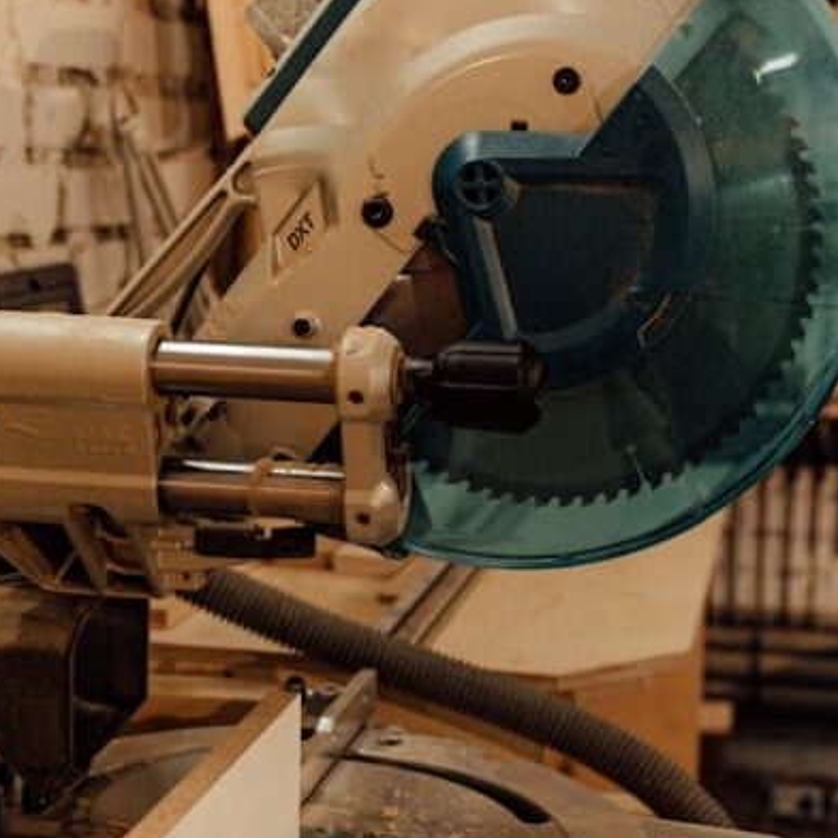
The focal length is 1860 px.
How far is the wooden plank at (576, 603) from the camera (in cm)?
225.8
